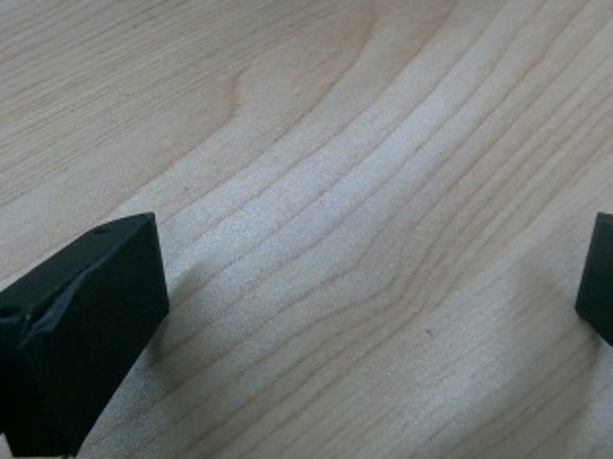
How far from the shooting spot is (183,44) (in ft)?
0.487

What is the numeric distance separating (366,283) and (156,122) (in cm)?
8.2

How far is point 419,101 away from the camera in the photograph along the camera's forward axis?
0.133 metres

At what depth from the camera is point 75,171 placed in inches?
5.09

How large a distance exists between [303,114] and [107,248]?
78mm

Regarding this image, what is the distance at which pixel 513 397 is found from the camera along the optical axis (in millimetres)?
96

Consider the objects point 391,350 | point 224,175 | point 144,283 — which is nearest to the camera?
point 144,283

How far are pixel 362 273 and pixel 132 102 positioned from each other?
0.091 metres

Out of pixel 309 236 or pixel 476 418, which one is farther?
pixel 309 236

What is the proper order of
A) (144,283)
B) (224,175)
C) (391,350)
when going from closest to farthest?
(144,283) < (391,350) < (224,175)

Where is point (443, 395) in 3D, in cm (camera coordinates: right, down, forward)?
(3.2, 3.9, 9.7)

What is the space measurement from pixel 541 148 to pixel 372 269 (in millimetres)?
65

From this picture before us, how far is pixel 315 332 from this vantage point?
105 mm

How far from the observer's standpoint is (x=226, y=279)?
0.112 meters

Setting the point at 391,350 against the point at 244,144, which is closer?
the point at 391,350

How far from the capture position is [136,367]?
10.5 cm

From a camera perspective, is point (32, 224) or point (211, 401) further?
point (32, 224)

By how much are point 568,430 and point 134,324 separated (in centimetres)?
9.6

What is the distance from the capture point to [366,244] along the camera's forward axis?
4.49 inches

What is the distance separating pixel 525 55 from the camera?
13.9 cm

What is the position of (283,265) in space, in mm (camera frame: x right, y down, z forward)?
(-6, 10, 113)

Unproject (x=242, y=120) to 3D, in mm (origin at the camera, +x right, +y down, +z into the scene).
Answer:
(-20, -34, 134)

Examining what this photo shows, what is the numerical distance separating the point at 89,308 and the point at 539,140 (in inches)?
4.93
